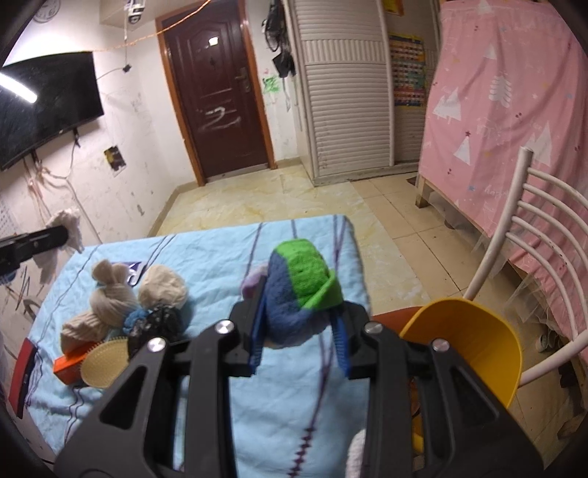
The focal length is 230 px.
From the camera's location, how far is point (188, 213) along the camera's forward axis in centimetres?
195.4

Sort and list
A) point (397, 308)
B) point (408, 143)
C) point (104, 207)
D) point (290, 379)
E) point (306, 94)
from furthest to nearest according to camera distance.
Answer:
1. point (408, 143)
2. point (306, 94)
3. point (104, 207)
4. point (397, 308)
5. point (290, 379)

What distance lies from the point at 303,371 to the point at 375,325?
0.10m

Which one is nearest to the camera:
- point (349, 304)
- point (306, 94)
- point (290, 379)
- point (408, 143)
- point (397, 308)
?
point (349, 304)

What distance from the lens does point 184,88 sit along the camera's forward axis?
1.74 meters

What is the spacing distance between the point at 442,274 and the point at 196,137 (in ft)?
8.10

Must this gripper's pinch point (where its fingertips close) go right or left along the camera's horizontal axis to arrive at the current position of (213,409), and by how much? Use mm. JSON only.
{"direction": "left", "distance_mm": 23}

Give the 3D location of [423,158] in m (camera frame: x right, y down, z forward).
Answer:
(0.837, -0.485, 1.279)

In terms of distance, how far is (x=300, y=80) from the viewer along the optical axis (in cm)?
138.0

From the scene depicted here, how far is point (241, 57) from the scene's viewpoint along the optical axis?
5.485 feet

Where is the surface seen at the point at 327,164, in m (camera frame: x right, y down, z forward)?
(0.253, -0.563, 1.843)

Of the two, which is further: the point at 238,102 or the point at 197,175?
the point at 197,175

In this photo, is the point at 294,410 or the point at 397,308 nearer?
the point at 294,410

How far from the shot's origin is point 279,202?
6.008ft

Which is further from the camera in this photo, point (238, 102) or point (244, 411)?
point (238, 102)

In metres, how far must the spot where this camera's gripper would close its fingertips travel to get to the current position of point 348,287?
0.09

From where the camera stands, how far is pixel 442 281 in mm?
1007

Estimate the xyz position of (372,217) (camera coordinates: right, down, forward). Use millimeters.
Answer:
(518, -97, 1510)

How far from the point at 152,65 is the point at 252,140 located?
143.5cm

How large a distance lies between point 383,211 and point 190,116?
205.9cm

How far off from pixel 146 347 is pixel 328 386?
12.9 cm

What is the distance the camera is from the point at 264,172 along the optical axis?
2.37 metres

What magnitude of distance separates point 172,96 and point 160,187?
94.7cm

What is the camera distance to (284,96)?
1.95 metres

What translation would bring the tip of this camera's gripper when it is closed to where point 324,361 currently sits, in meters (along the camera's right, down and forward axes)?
(0.019, 0.063, 0.023)

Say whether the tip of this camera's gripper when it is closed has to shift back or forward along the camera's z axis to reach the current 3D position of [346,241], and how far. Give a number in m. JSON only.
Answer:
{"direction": "forward", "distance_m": 0.125}

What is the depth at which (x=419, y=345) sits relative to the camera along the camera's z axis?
0.07 meters
